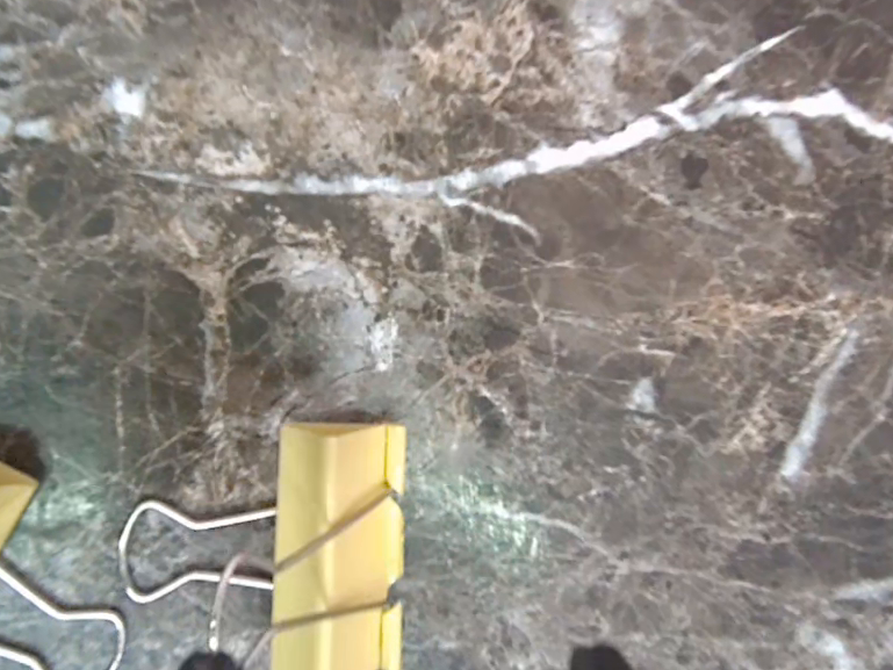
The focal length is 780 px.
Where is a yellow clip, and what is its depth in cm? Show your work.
Pixel: (343, 467)
Edges: (274, 565), (402, 568)
Size in pixels = √((402 − 274)² + (568 − 565)²) = 128 px
True size ≈ 2.8 cm
Distance from the camera = focal length × true size ÷ size in pixels = 780 × 2.8 ÷ 128 = 17.1 cm
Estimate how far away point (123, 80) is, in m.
0.173
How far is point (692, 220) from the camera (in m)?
0.201
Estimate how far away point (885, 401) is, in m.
0.211
